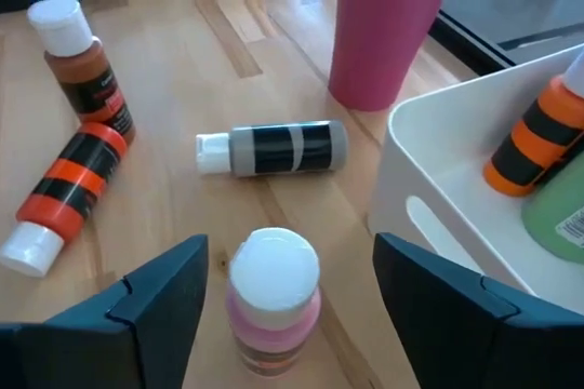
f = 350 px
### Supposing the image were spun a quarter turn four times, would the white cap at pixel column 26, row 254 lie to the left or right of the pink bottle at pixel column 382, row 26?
left

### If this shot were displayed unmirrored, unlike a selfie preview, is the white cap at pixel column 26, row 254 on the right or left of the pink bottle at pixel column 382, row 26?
left

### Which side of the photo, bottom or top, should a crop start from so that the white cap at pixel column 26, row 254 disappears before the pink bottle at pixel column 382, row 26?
bottom

